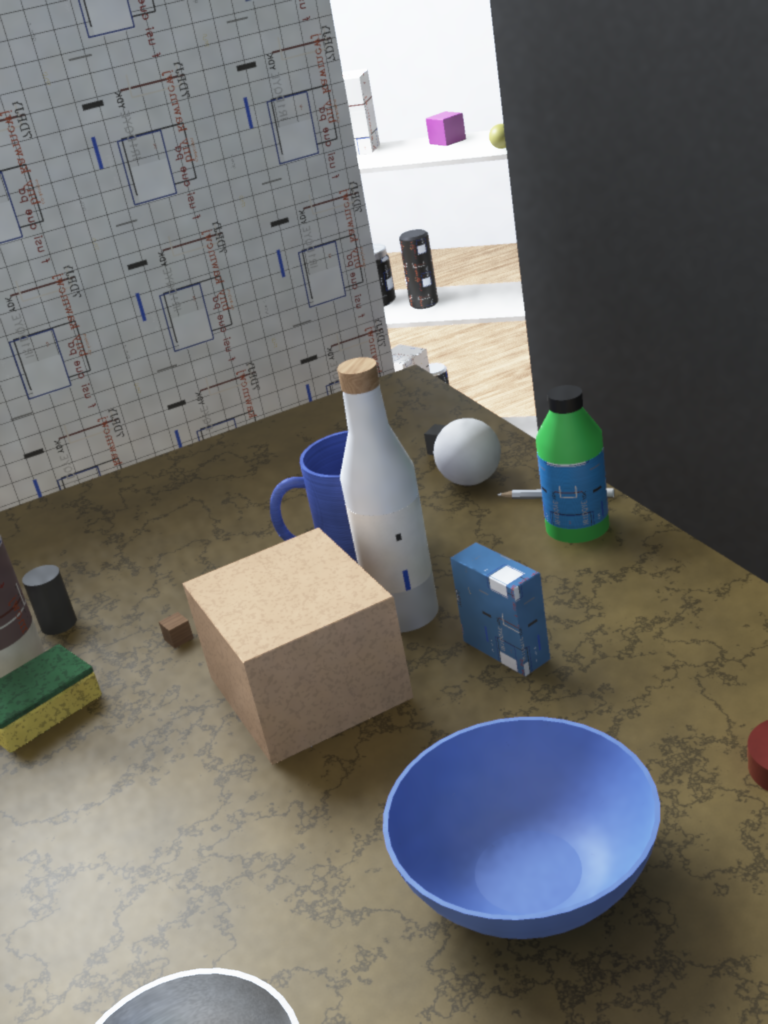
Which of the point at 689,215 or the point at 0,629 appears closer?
the point at 0,629

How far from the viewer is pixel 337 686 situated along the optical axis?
871 mm

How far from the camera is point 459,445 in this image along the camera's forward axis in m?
1.14

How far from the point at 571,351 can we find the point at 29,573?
2.363ft

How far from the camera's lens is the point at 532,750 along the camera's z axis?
0.79 metres

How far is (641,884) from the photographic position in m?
0.72

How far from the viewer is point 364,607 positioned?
33.73 inches

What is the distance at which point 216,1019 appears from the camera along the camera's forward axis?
2.185ft

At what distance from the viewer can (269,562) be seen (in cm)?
93.3

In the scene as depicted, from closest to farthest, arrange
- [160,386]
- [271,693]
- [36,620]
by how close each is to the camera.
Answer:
[271,693] → [36,620] → [160,386]

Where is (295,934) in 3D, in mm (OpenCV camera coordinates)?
(-55, 262, 732)

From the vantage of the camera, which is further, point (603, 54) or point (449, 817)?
point (603, 54)

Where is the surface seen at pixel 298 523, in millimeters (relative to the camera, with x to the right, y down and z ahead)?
(-85, 11, 1175)

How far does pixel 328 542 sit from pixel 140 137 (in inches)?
24.40

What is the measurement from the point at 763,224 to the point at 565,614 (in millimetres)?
405

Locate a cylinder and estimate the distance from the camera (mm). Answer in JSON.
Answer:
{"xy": [49, 599], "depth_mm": 1055}

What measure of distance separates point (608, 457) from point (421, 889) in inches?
34.64

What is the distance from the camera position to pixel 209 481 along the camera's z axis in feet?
4.22
